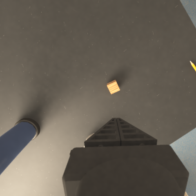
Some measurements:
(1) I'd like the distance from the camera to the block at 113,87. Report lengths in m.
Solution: around 0.436 m
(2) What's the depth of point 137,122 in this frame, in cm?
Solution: around 50.3 cm
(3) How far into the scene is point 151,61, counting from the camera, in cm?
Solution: around 43.4 cm
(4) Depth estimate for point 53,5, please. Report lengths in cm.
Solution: around 41.2 cm
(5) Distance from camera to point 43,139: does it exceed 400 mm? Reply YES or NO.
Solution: YES
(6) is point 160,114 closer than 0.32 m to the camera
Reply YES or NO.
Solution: NO
